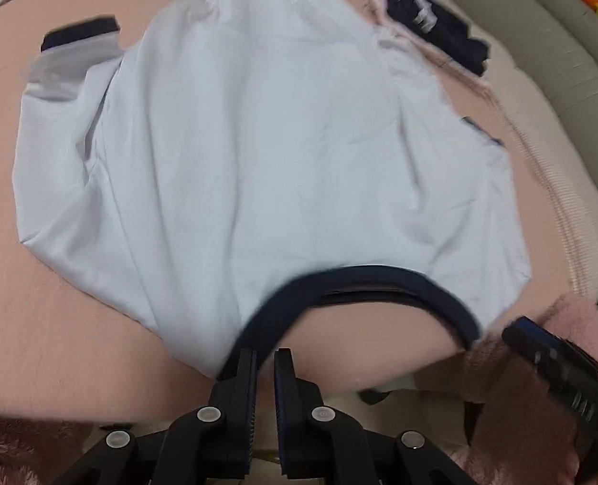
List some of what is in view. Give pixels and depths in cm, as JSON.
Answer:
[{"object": "white shirt", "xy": [258, 155], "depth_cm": 13.8}, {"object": "navy collar", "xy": [363, 283], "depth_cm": 13.9}]

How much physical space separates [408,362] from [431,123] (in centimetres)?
18.1

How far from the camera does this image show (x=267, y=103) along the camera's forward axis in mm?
150

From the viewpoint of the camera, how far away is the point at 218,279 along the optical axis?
11.3 cm

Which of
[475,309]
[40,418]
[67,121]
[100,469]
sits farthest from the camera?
[475,309]

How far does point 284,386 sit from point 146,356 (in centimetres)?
6.1

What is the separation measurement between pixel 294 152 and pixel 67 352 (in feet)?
0.465

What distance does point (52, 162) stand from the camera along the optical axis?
10.2 centimetres

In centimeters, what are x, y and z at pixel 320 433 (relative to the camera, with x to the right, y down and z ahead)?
(0.7, 4.9, 6.4)

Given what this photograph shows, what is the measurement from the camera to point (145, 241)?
0.104 meters

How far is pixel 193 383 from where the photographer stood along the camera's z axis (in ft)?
0.343

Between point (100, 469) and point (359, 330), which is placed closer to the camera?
point (100, 469)

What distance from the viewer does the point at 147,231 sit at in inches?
4.11

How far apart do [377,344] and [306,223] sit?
0.239 ft

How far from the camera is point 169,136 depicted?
4.68 inches

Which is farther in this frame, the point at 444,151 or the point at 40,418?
the point at 444,151

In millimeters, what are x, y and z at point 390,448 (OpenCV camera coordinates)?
(26, 52, 59)

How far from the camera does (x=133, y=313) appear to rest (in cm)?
10.2
